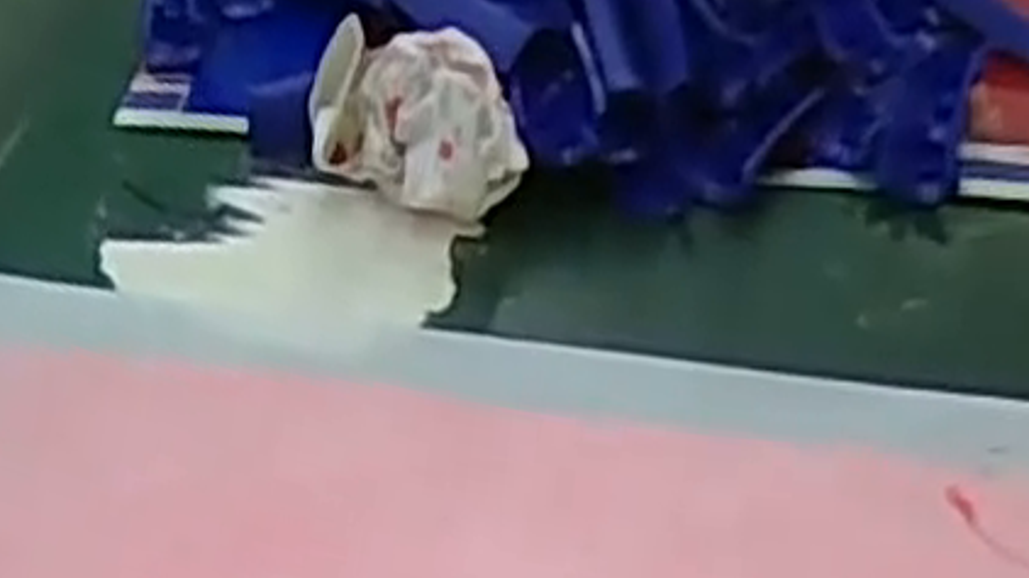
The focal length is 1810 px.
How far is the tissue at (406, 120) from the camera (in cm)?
63.0
